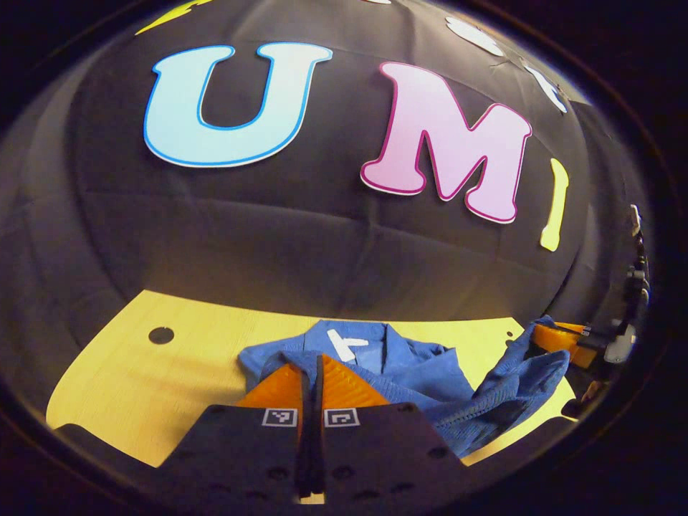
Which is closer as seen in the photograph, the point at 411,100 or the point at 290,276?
the point at 411,100

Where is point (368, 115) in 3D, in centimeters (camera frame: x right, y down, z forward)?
(4.9, -26.1, 30.3)

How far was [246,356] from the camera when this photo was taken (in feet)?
1.067

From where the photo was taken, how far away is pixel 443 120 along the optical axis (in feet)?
1.003

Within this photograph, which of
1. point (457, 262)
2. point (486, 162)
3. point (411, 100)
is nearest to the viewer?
point (411, 100)

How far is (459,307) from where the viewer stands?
1.696ft

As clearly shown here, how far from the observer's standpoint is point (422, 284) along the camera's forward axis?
47.6 cm

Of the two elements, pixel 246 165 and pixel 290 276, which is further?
pixel 290 276

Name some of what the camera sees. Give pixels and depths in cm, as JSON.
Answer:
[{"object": "yellow wooden table", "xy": [139, 387], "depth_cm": 17.7}, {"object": "blue buttoned garment", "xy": [404, 369], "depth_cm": 36.1}]

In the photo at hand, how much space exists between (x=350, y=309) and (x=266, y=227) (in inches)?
10.62

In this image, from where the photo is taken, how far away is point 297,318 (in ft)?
1.627

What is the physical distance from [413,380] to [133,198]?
674mm

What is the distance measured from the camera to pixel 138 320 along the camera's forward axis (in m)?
0.301

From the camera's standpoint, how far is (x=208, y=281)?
1.436ft

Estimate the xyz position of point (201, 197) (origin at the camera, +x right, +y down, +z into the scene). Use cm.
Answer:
(-25.2, -12.7, 34.1)

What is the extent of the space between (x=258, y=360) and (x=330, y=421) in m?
0.301

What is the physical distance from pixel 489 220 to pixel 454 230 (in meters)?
0.088

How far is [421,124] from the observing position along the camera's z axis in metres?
0.310
